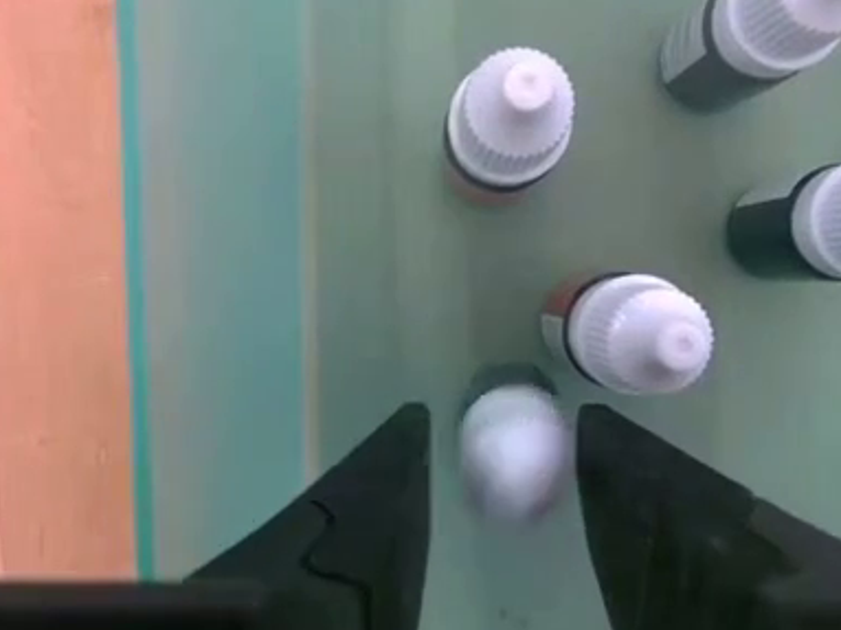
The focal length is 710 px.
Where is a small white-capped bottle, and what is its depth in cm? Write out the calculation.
Pixel: (512, 444)
Opposite edges: (514, 383), (514, 521)
Span in the image = 521 - 383 = 138 px
Physical span: about 2.0 cm
Depth = focal length * physical span / span in the image = 710 * 2.0 / 138 = 10.3 cm
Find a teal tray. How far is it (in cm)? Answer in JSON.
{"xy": [220, 268], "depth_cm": 13.0}
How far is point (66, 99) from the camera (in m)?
0.128
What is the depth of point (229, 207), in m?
0.130
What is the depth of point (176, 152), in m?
0.129
